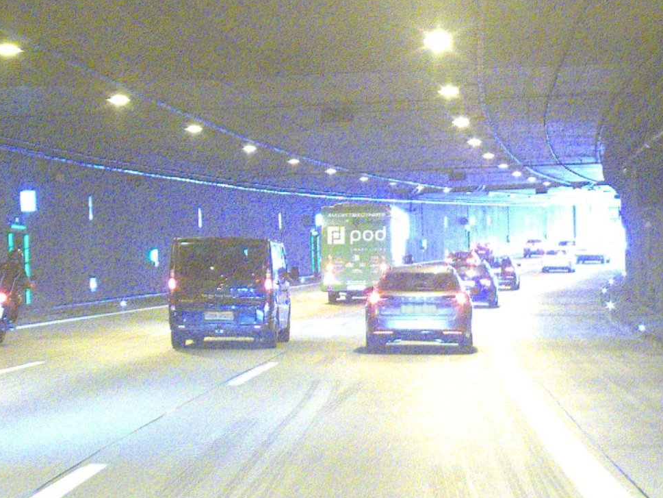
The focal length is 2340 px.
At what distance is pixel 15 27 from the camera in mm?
34869

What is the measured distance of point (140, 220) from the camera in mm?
74359

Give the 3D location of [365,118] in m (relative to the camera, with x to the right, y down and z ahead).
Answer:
(0.80, -3.04, 55.31)

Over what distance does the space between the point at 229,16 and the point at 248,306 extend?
6908 millimetres

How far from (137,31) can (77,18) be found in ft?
7.19

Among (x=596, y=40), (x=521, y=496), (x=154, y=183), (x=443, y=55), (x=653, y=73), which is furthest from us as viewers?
(x=154, y=183)

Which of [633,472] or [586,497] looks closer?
[586,497]

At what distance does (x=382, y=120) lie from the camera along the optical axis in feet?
203

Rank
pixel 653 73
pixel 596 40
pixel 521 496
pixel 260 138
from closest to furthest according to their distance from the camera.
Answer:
pixel 521 496 → pixel 596 40 → pixel 653 73 → pixel 260 138

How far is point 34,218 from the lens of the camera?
59512 mm

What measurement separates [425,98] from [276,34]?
1696cm

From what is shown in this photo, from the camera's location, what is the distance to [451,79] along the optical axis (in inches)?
1883

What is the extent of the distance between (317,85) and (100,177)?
20.7 m

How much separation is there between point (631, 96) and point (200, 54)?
57.6 feet

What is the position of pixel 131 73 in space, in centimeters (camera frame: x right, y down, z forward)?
(-369, -321, 4345)

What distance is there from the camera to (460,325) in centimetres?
3794

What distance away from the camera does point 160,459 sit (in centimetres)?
1806

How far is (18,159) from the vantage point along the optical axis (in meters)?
58.2

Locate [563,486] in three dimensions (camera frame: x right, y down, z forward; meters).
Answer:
(1.58, 1.61, 15.90)

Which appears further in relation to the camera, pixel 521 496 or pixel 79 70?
pixel 79 70

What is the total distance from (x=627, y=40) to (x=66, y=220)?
87.7 feet

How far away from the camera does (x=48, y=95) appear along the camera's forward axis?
49197mm
